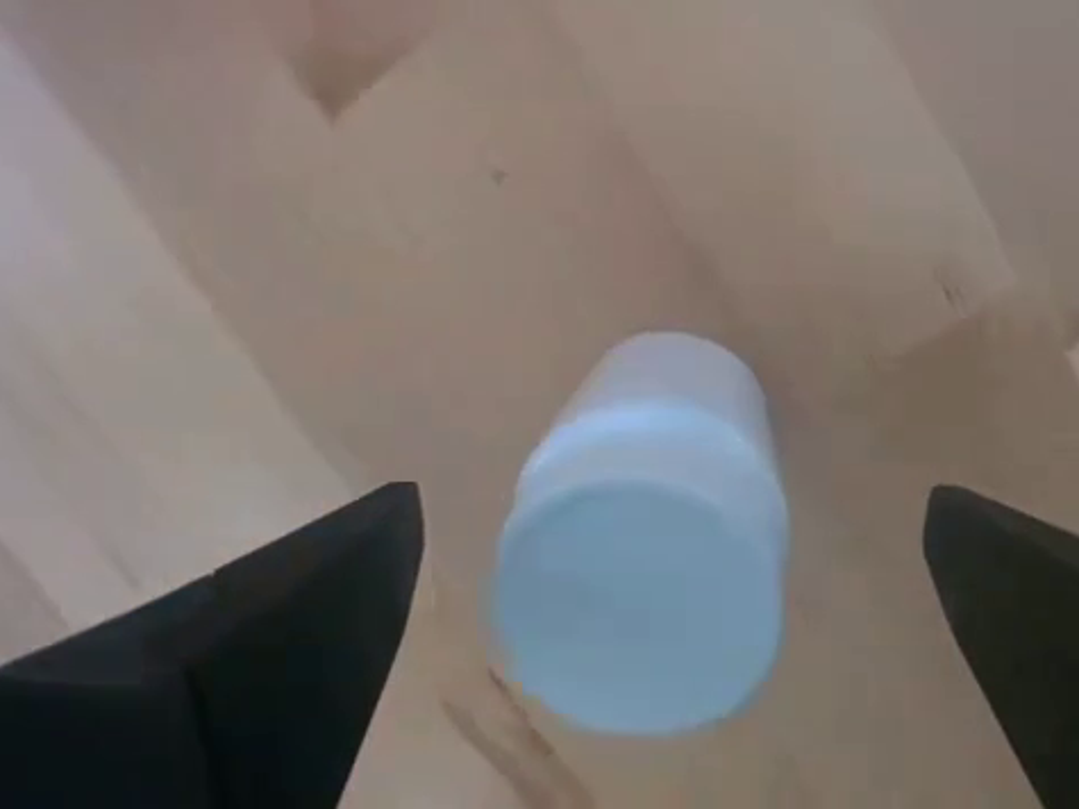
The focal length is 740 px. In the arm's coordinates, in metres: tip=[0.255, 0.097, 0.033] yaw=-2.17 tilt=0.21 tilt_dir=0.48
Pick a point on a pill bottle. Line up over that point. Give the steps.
Pill bottle: pixel (648, 537)
Where the gripper would land: (682, 525)
Error right in the image ~ -0.002 m
Error up in the image ~ 0.010 m
Image right, in the arm's axes = (cos(yaw), sin(yaw)) = (cos(-2.17), sin(-2.17)) = (-0.564, -0.826)
Image up, in the arm's axes = (-sin(yaw), cos(yaw)) = (0.826, -0.564)
Move = error right * image right + error up * image up = -0.002 * (-0.564, -0.826) + 0.010 * (0.826, -0.564) = (0.009, -0.004) m
New position = tip + move = (0.255, 0.097) + (0.009, -0.004) = (0.264, 0.093) m
Length of the move = sqrt(0.009**2 + (-0.004)**2) = 0.010 m
Lined up to begin with (within 0.02 m)? 0.010 < 0.02, so yes
